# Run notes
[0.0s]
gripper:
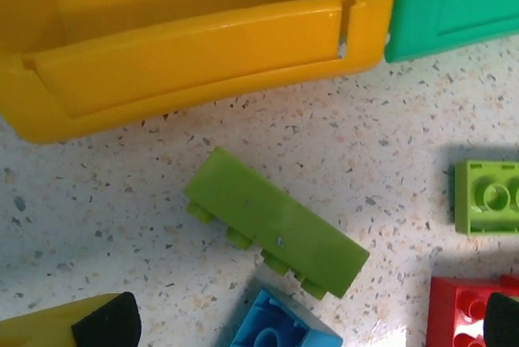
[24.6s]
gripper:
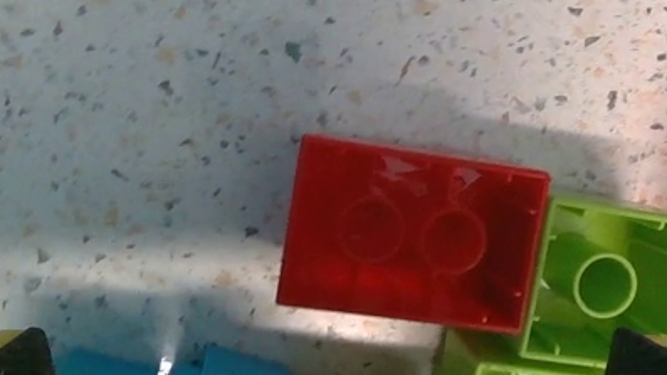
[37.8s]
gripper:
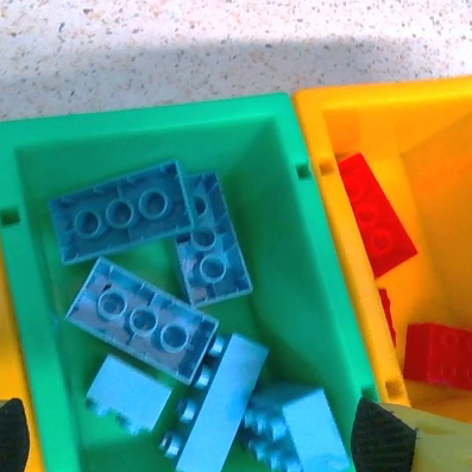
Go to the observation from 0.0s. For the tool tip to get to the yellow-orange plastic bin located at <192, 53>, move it 0.036 metres left, 0.055 metres up and 0.048 metres forward.
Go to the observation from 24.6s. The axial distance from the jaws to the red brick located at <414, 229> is 0.035 metres.
